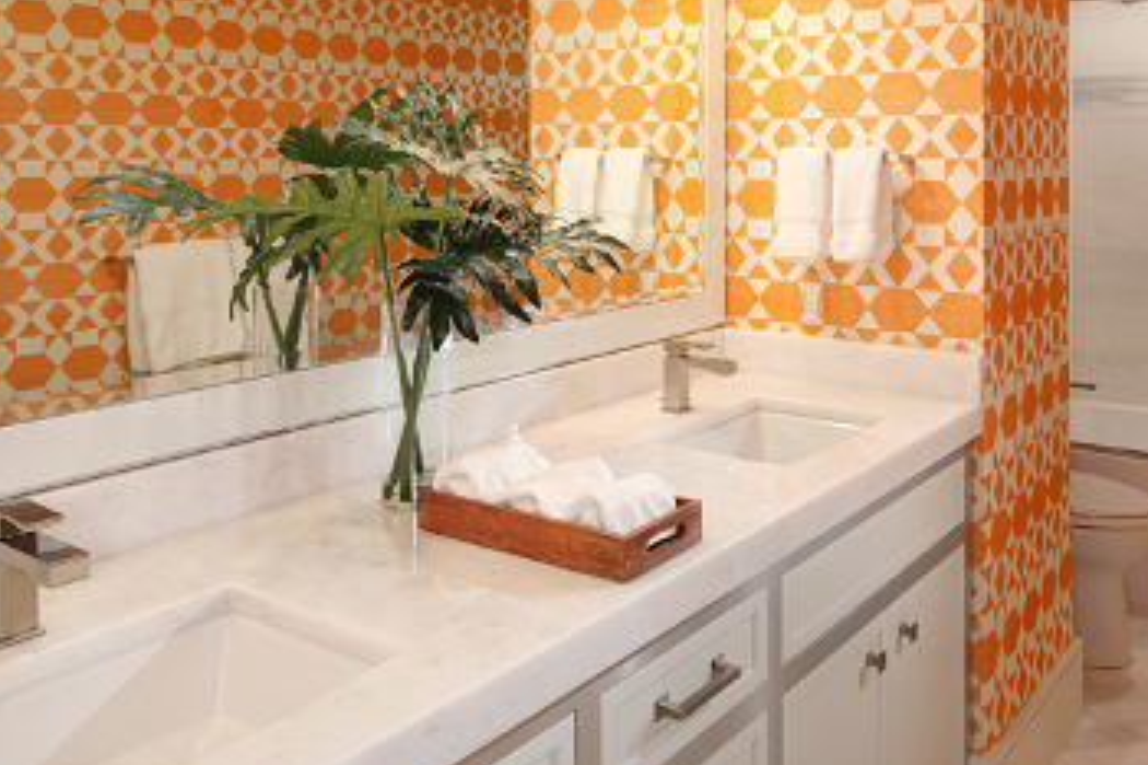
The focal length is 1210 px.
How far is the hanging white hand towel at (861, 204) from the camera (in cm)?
254.9
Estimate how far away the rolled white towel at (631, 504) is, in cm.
152.1
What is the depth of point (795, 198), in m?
2.59
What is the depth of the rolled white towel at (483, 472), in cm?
169.7
